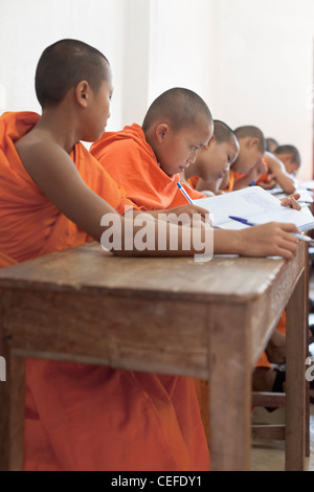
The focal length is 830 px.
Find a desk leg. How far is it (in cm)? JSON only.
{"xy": [296, 378], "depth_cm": 254.0}
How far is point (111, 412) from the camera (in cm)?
197.3
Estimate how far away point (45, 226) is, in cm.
216.5
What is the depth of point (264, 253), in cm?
193.9
